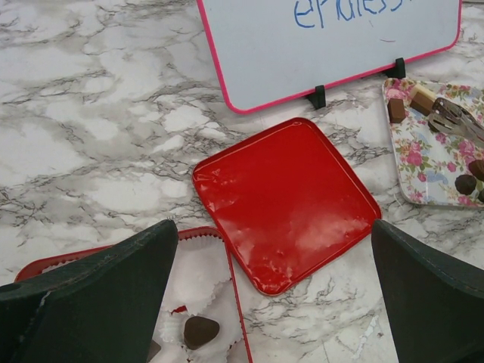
In this photo, with respect to the glossy red lid @ (291, 204), does the chocolate @ (480, 168) appear left or right?
Answer:
right
Someone wants to drag the chocolate @ (480, 168) to the whiteboard @ (291, 45). Do they drag it right or left in the picture?
Answer:
left
To bring the tray @ (433, 154) to the whiteboard @ (291, 45), should the robot move it toward the left or the right side of the image?
Answer:
left
With respect to the picture, does the whiteboard @ (291, 45) head down or up to reach the tray @ (433, 154)?
Answer:
down
On the screen, to get to the chocolate @ (480, 168), which vertical direction does the whiteboard @ (291, 45) need to take?
Answer:
down
As seen in the frame, should the glossy red lid @ (291, 204) be carried up or down to reach the whiteboard @ (291, 45)?
Answer:
up
